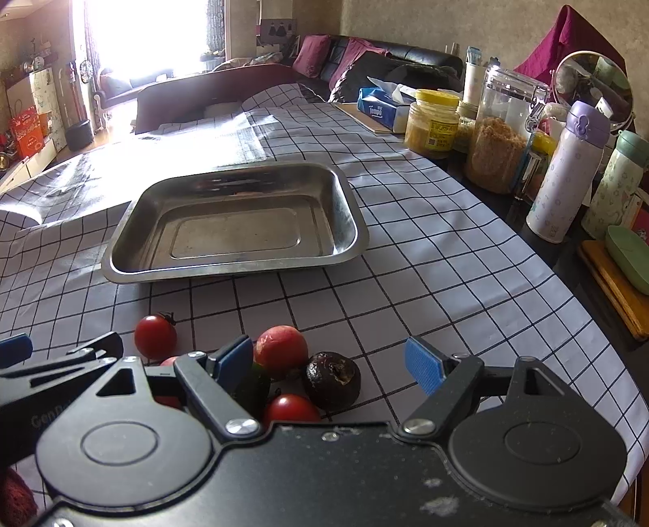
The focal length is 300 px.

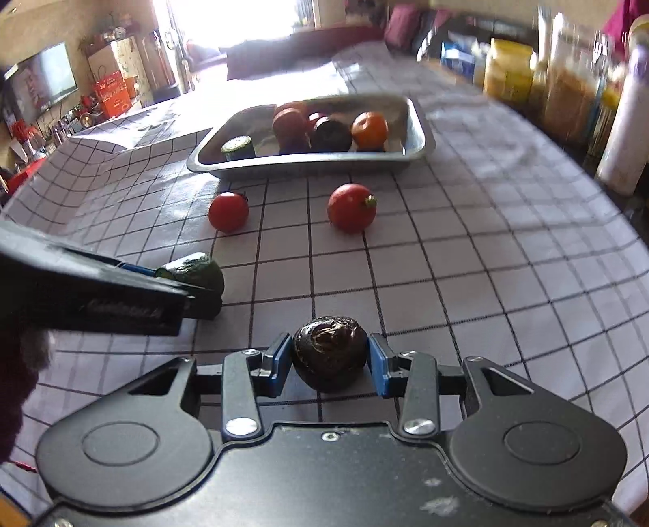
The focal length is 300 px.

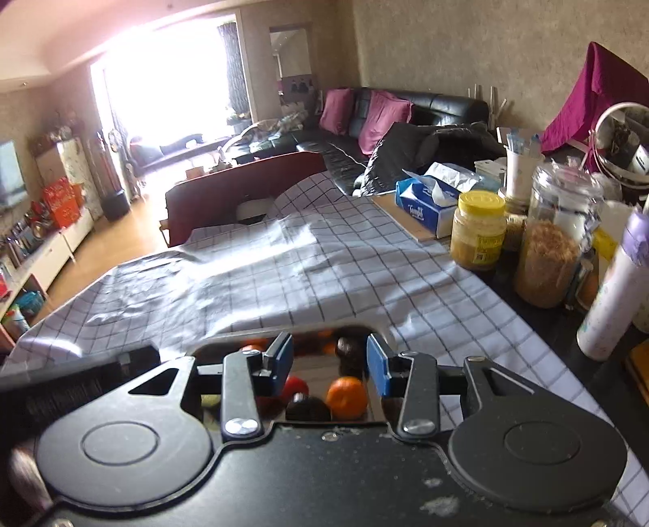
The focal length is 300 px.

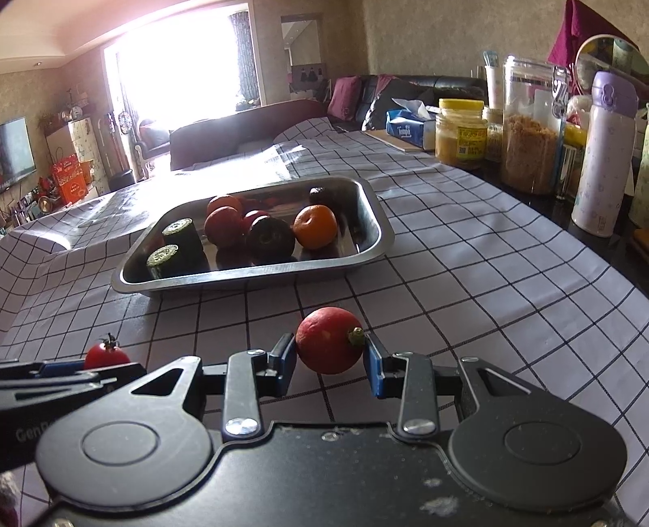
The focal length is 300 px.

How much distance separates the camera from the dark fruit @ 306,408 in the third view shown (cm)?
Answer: 26.7 cm
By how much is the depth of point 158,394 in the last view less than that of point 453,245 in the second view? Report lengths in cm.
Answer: 14.4 cm
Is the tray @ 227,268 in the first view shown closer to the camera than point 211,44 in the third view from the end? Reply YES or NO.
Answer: YES
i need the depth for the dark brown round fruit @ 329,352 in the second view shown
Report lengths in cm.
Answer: 12.5 cm
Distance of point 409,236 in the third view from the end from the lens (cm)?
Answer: 22.3 cm
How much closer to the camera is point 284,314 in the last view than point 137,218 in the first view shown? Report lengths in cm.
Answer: 6.8 cm
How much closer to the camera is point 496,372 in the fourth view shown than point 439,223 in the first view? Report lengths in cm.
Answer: 26.2 cm
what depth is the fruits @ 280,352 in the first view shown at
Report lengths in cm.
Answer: 18.0 cm
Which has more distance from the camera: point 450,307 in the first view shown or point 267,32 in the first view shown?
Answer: point 267,32 in the first view shown
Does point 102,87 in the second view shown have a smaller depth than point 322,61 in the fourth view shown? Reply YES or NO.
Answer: YES
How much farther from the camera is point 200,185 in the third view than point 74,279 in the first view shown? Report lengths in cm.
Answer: 51.6 cm
